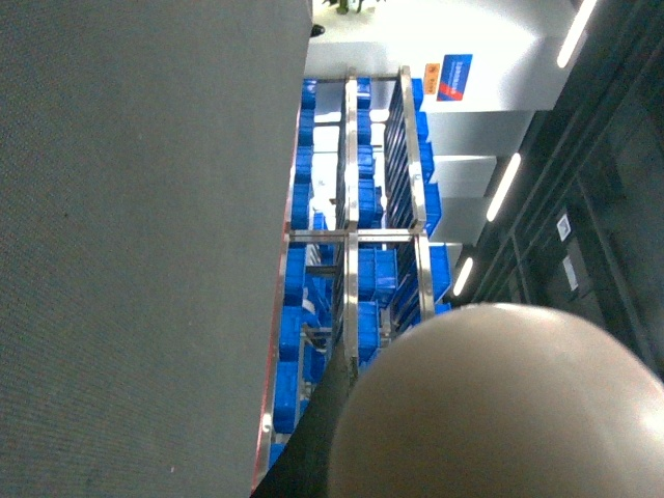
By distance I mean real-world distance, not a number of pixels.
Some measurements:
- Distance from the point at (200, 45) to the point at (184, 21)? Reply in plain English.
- A string stretched from the point at (184, 21) to the point at (200, 45) would measure 4.0 cm.
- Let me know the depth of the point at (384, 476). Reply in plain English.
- The point at (384, 476) is at a depth of 7.2 cm.
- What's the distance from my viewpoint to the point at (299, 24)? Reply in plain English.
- The camera sees the point at (299, 24) at a depth of 99.9 cm.
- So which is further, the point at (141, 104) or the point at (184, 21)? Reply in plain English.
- Of the point at (141, 104) and the point at (184, 21), the one with the larger depth is the point at (184, 21).
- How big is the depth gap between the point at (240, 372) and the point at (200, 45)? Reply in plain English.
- The additional distance from the camera to the point at (240, 372), beyond the point at (200, 45), is 16.2 cm.
